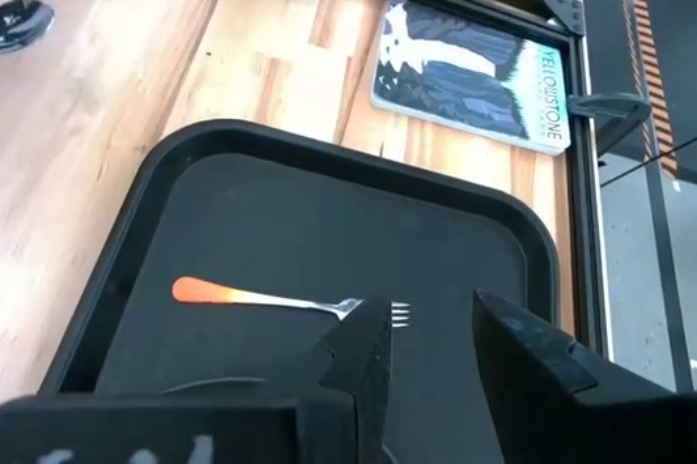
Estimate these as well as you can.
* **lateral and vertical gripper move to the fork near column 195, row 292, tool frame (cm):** left 16.1, then down 9.6
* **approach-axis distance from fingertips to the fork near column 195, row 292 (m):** 0.179
